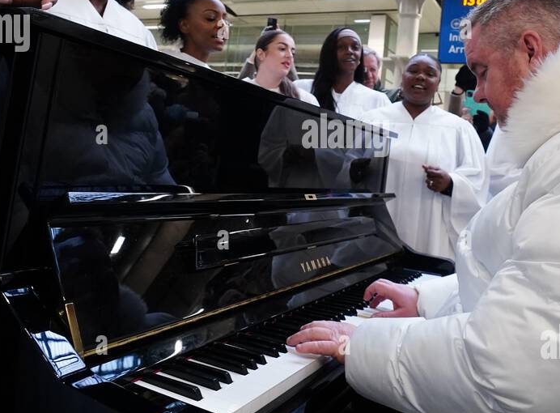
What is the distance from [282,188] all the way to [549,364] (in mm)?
1239

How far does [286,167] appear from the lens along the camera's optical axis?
6.40 ft

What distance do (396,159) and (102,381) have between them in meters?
3.04

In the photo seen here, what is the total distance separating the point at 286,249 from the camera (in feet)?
5.75

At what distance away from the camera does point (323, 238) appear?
1.97 m

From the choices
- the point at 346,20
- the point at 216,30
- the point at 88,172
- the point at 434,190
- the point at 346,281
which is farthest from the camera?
the point at 346,20

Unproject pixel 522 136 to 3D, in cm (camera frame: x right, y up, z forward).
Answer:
(56, 16, 107)

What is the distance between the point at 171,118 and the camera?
1.47 meters

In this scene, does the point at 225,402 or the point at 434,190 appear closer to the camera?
the point at 225,402

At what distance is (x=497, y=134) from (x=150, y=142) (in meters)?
3.08

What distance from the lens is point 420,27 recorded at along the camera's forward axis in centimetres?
1255

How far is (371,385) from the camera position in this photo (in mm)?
1123

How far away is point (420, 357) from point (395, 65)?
9.02 metres

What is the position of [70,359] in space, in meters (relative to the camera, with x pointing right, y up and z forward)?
(-0.39, -0.29, 1.03)

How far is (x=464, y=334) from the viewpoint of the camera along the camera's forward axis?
3.11ft

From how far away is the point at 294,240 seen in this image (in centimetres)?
181

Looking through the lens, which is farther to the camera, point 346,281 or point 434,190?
point 434,190

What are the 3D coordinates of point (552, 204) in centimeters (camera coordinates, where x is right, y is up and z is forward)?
(53, 0, 90)

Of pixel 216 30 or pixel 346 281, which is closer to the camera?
pixel 346 281

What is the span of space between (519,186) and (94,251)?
99cm

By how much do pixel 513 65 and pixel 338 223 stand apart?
1061 millimetres

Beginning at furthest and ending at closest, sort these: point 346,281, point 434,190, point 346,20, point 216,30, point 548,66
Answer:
point 346,20 → point 434,190 → point 216,30 → point 346,281 → point 548,66

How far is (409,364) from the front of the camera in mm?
1047
